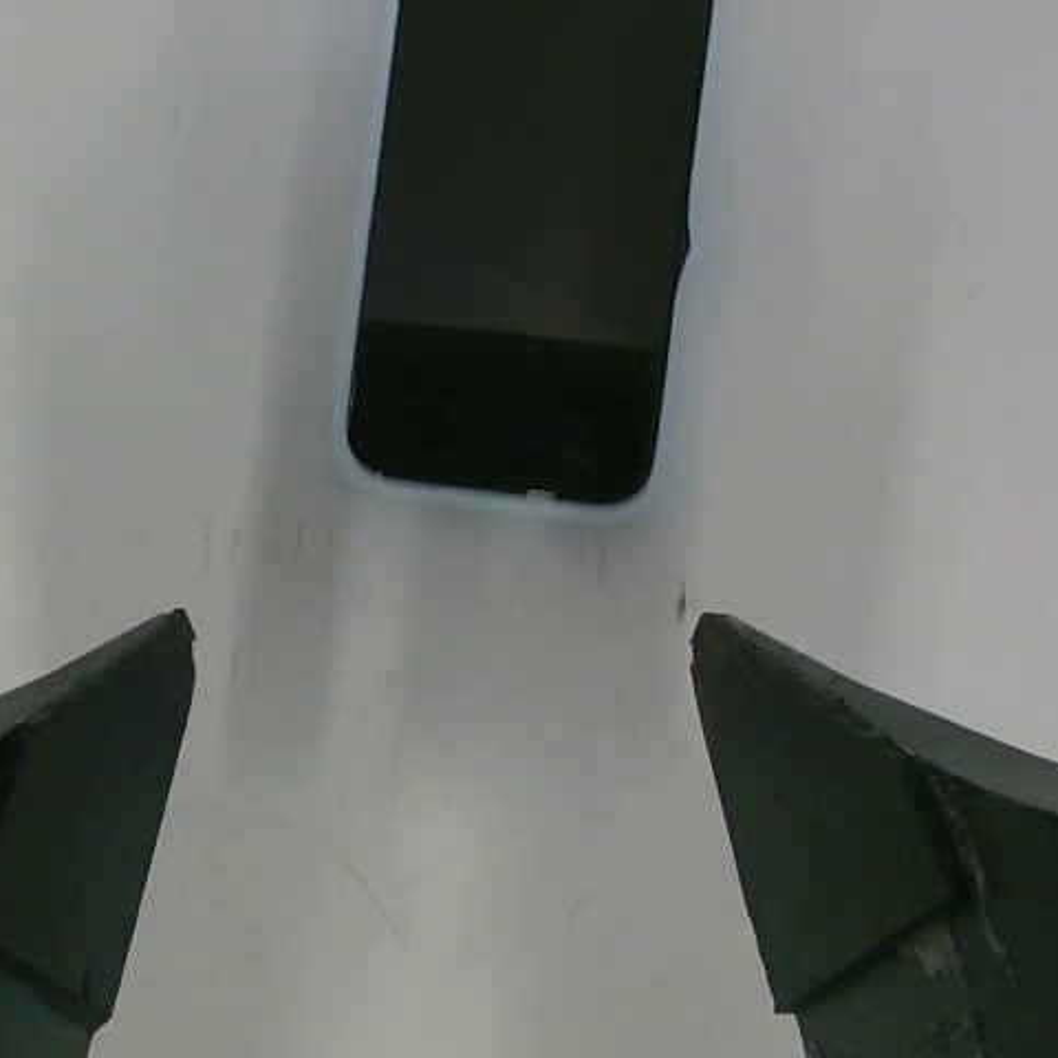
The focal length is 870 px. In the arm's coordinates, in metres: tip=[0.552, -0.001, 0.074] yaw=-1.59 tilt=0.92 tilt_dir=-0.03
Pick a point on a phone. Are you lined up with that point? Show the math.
Phone: at (530, 210)
Going straight down, the gripper lands at: (440, 614)
Offset right in the image ≈ 0.021 m
Offset up in the image ≈ 0.092 m
Image right, in the arm's axes = (cos(yaw), sin(yaw)) = (cos(-1.59), sin(-1.59)) = (-0.019, -1.000)
Image up, in the arm's axes = (-sin(yaw), cos(yaw)) = (1.000, -0.019)
Move = offset right × image right + offset up × image up = 0.021 × (-0.019, -1.000) + 0.092 × (1.000, -0.019) = (0.092, -0.023) m
Goal = tip + move = (0.552, -0.001) + (0.092, -0.023) = (0.644, -0.024) m
Length of the move = √(0.092² + (-0.023)²) = 0.095 m
Lined up (within 0.02 m)? 0.095 ≥ 0.02, so no
